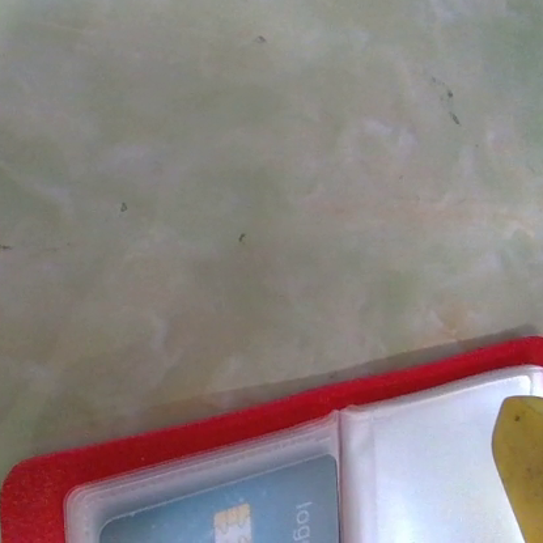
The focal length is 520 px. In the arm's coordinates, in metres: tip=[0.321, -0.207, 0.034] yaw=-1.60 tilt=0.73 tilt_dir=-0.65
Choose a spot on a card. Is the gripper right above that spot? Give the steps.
Card: pixel (219, 510)
Where the gripper would land: (194, 367)
Error right in the picture ~ 0.002 m
Error up in the picture ~ -0.028 m
Picture right, in the arm's axes = (cos(yaw), sin(yaw)) = (cos(-1.60), sin(-1.60)) = (-0.029, -1.000)
Picture up, in the arm's axes = (-sin(yaw), cos(yaw)) = (1.000, -0.029)
Move = error right * picture right + error up * picture up = 0.002 * (-0.029, -1.000) + (-0.028) * (1.000, -0.029) = (-0.028, -0.001) m
Target = tip + move = (0.321, -0.207) + (-0.028, -0.001) = (0.293, -0.208) m
Length of the move = sqrt((-0.028)**2 + (-0.001)**2) = 0.028 m
Lined up (within 0.02 m)? 0.028 >= 0.02, so no
